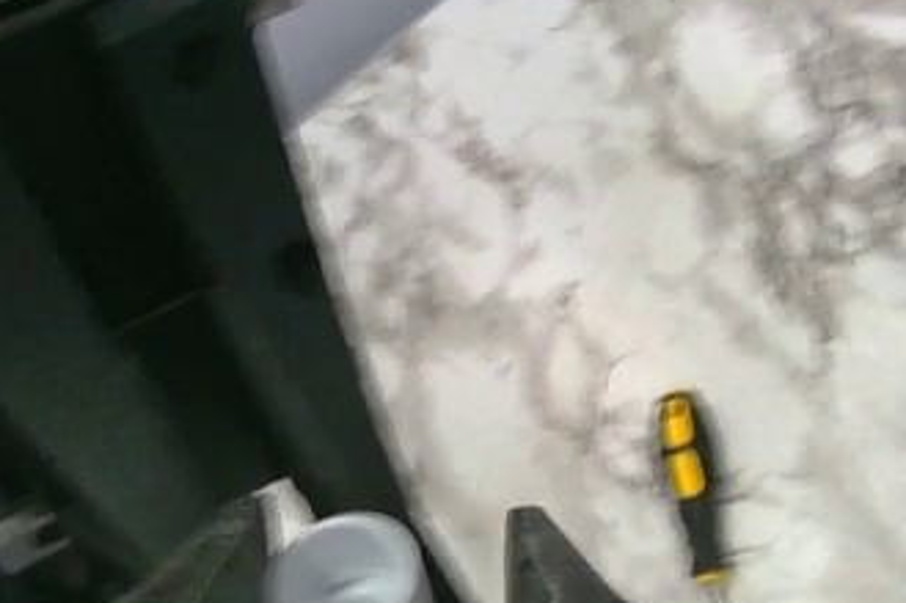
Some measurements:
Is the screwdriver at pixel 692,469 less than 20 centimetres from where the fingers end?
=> no
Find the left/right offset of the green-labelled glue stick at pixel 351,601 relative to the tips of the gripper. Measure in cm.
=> left by 0.6 centimetres
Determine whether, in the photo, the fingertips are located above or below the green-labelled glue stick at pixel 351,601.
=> above
